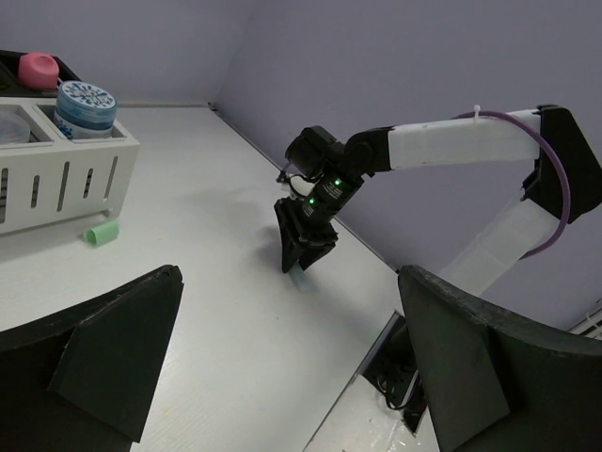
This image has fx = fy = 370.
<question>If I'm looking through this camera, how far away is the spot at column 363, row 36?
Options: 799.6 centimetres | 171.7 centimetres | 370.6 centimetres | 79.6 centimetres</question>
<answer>79.6 centimetres</answer>
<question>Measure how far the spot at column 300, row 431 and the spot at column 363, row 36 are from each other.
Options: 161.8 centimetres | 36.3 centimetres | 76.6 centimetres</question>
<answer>76.6 centimetres</answer>
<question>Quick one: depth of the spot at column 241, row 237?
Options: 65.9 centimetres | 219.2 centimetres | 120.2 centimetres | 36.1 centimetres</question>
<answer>65.9 centimetres</answer>
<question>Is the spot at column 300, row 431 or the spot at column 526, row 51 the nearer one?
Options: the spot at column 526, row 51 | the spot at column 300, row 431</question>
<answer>the spot at column 300, row 431</answer>
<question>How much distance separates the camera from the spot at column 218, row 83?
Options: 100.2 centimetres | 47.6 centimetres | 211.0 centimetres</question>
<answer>100.2 centimetres</answer>
